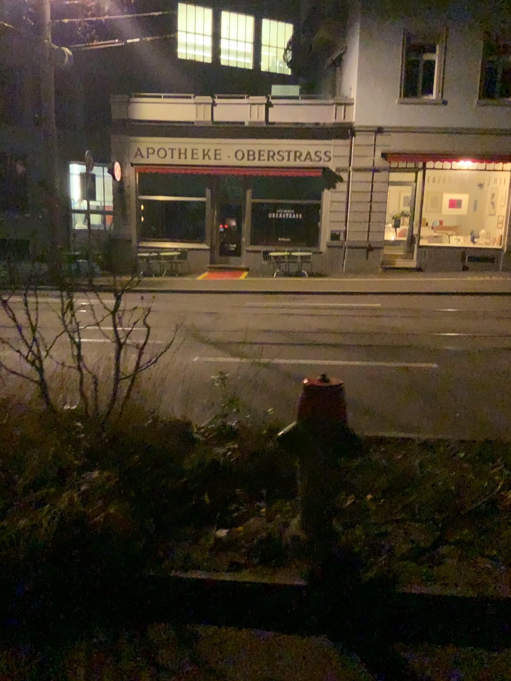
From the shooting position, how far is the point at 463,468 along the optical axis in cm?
314

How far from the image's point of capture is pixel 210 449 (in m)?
3.23

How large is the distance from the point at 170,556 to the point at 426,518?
121cm

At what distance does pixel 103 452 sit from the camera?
9.88 ft

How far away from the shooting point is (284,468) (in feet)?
9.71

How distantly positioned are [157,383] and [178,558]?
129 centimetres

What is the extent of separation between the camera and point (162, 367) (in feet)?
11.6

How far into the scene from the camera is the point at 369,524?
2.63 m

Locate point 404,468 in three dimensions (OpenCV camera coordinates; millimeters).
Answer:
(843, 760, 3188)

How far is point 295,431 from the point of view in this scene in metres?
2.40

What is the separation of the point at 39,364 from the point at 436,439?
2373 mm

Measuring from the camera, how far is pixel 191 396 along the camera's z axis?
348 cm

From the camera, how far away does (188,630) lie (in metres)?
2.13

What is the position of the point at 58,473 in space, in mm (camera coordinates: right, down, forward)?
(-1006, 722, 2916)

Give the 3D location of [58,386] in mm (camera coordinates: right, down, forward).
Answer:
(-1153, 311, 3342)
